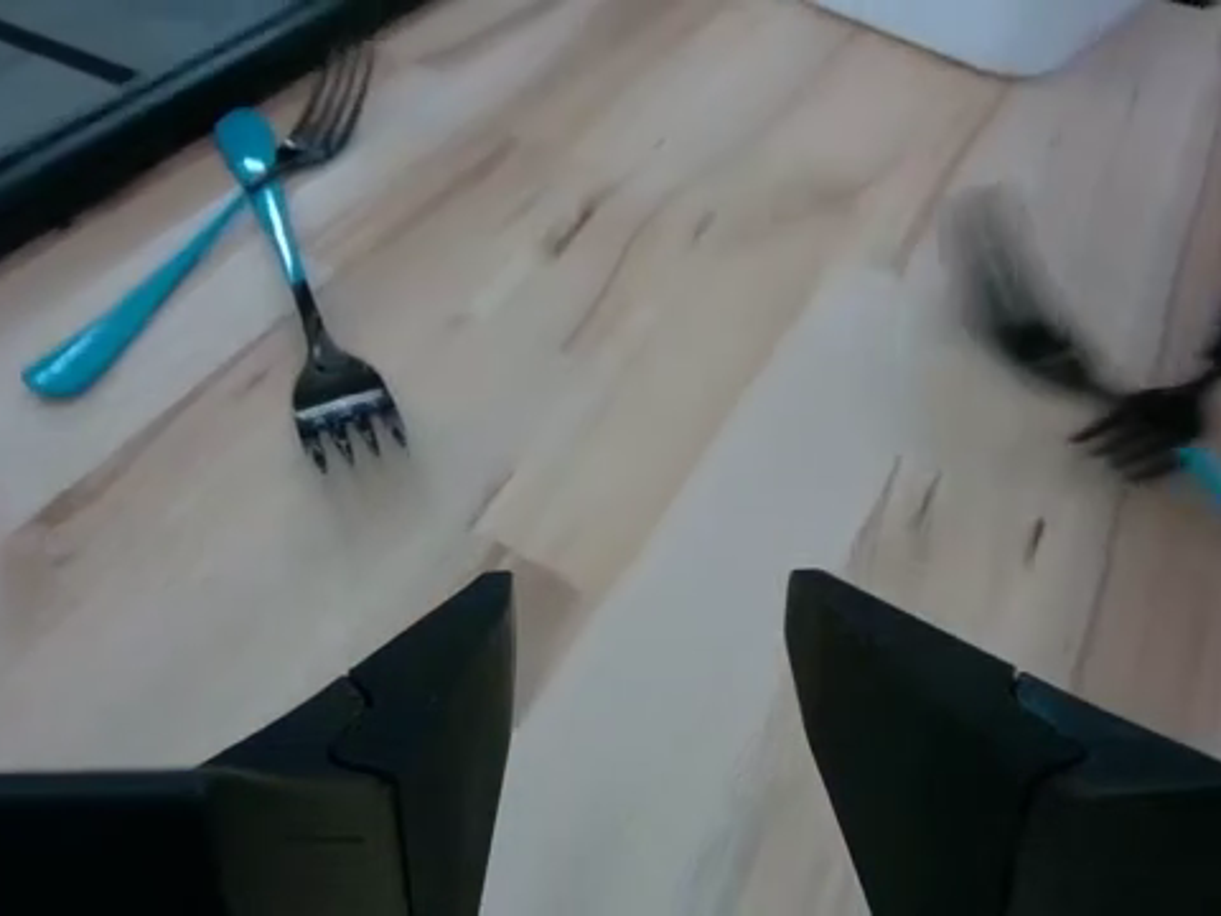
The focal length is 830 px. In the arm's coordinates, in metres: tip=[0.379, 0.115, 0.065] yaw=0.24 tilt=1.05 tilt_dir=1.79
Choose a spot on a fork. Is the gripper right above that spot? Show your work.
Fork: at (64, 372)
Going straight down, the gripper lands at: (620, 794)
Gap right in the image ≈ -0.153 m
Gap up in the image ≈ 0.113 m
Image right, in the arm's axes = (cos(yaw), sin(yaw)) = (cos(0.24), sin(0.24)) = (0.971, 0.238)
Image up, in the arm's axes = (-sin(yaw), cos(yaw)) = (-0.238, 0.971)
Move = gap right × image right + gap up × image up = -0.153 × (0.971, 0.238) + 0.113 × (-0.238, 0.971) = (-0.175, 0.073) m
Goal = tip + move = (0.379, 0.115) + (-0.175, 0.073) = (0.204, 0.188) m
Distance to move = √((-0.175)² + 0.073²) = 0.190 m
Lined up (within 0.02 m)? 0.190 ≥ 0.02, so no
